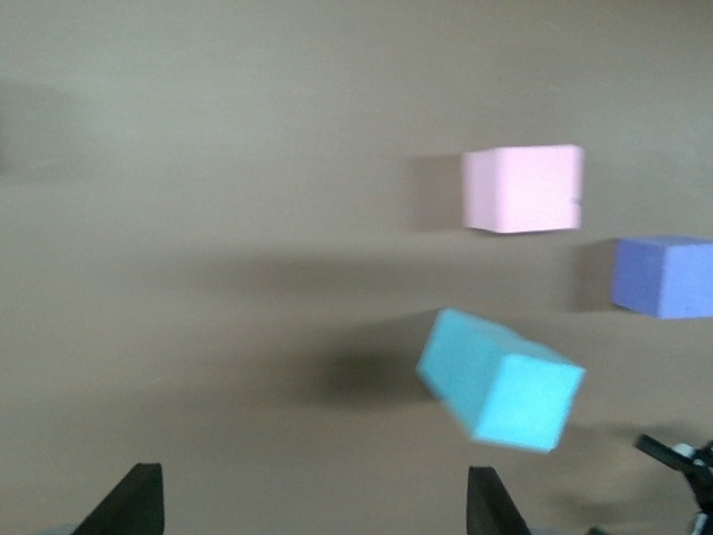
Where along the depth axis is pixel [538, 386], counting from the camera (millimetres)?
323 millimetres.
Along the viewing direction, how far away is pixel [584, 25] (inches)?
Estimated at 16.5 inches.
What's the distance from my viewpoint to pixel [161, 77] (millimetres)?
Somewhere near 370 millimetres.
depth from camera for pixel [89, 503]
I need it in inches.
About 16.3 inches from the camera.
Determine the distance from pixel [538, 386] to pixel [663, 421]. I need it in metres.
That's roughly 0.271 metres.
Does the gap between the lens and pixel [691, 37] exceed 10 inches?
yes
